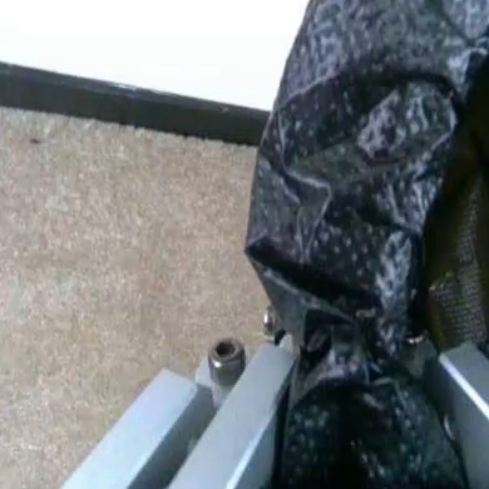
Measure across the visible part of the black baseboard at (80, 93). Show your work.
Real size ≈ 4.0 cm
Edge pixels: (76, 115), (83, 79)
Size in pixels = sqrt((83 - 76)^2 + (115 - 79)^2) = 37 px
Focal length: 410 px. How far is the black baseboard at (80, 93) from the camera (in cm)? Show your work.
Distance from the camera = focal length * real size / size in pixels = 410 * 4.0 / 37 = 44.3 cm
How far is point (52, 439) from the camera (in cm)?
37.1
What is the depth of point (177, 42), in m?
0.422
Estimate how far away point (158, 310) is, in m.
0.447
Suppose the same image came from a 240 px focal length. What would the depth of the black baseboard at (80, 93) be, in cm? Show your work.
Distance from the camera = focal length * real size / size in pixels = 240 * 4.0 / 37 = 25.9 cm
